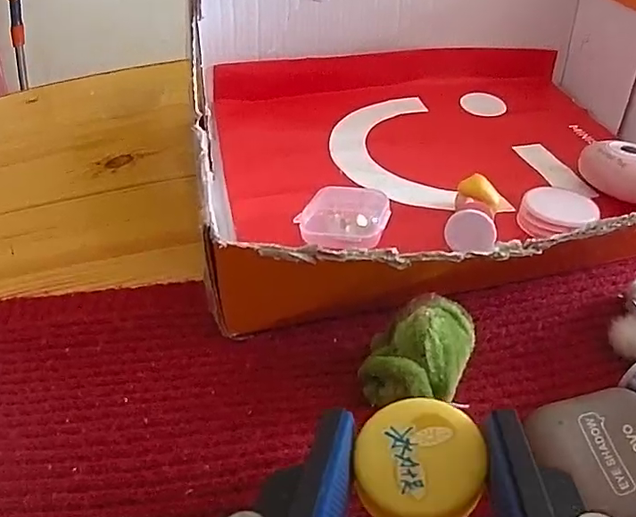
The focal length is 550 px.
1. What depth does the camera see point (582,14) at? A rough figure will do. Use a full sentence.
Point (582,14) sits 34 cm from the camera.
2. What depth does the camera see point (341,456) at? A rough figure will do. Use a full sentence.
Point (341,456) sits 10 cm from the camera.
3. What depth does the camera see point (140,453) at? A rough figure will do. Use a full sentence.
Point (140,453) sits 16 cm from the camera.
